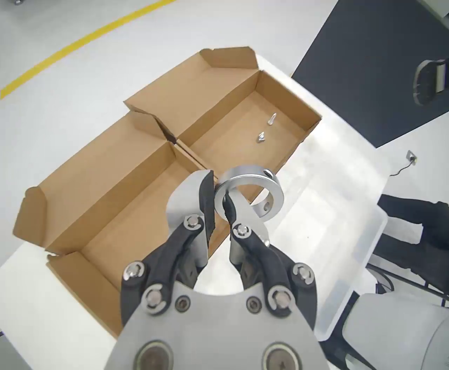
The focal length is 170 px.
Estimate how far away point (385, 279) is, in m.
1.081
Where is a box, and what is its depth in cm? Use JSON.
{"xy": [97, 212], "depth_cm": 32.6}
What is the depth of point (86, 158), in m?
0.459
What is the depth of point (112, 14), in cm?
142.0
